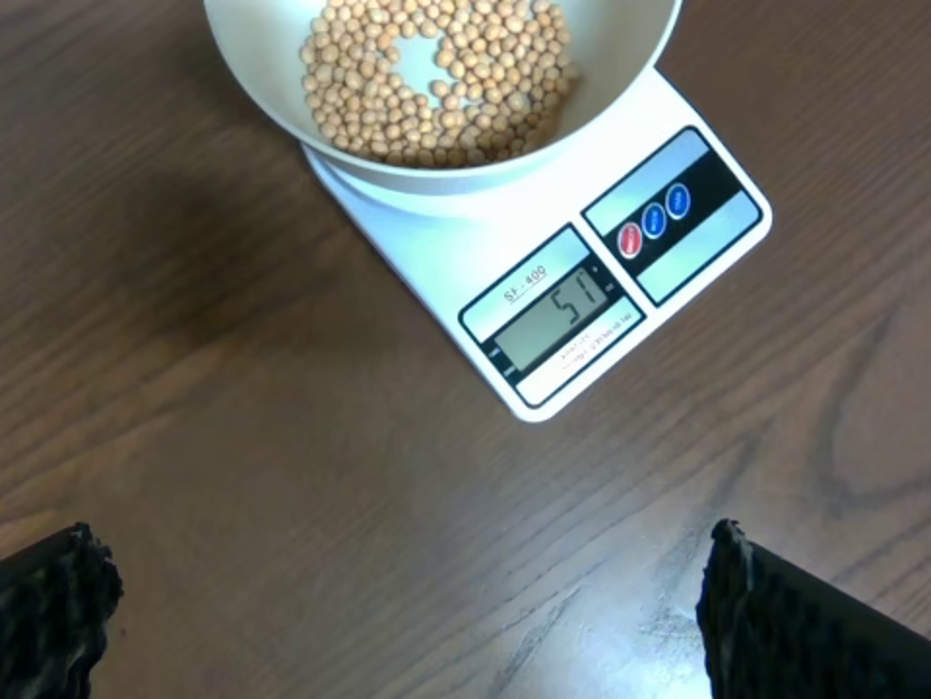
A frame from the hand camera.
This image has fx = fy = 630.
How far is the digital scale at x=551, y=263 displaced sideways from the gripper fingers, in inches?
2.5 inches to the right, more or less.

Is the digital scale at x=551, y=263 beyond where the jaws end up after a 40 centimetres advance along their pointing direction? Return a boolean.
false

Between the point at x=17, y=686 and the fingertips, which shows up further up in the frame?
In the frame, the fingertips appear further up.

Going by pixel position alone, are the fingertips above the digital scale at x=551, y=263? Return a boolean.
False.

